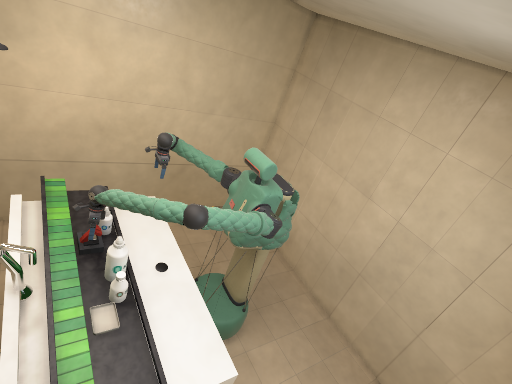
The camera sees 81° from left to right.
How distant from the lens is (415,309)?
2.209 metres

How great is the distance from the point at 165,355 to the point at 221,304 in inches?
40.84

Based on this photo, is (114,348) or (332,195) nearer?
(114,348)

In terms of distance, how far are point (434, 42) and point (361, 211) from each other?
4.355 feet

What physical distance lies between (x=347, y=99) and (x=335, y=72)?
0.999 ft

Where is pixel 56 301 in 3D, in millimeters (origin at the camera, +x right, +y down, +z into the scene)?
(-791, 434, 1181)

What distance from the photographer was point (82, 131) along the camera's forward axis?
2.458m

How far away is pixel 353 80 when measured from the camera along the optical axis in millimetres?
2580

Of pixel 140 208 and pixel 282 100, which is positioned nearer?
pixel 140 208

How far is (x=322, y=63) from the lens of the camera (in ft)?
9.354

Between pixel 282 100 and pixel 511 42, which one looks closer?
pixel 511 42

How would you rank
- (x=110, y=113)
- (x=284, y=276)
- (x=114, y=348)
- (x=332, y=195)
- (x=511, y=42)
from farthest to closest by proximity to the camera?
(x=284, y=276), (x=332, y=195), (x=110, y=113), (x=114, y=348), (x=511, y=42)

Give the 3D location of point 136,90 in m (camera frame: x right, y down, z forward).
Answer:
(-0.996, -0.846, 2.481)

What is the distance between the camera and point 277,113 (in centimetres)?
338.8

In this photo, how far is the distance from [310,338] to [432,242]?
1.300 m

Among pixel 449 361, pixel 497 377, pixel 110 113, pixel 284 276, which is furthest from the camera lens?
pixel 284 276

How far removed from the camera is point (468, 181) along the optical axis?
1914 mm

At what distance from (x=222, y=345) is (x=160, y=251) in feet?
2.186

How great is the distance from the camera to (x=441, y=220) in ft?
6.721

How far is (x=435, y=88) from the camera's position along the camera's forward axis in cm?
205.5

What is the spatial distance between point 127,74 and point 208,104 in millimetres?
767

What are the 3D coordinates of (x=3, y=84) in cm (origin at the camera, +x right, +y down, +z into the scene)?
(-172.0, -73.2, 202.8)

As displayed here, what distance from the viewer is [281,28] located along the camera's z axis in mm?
2804
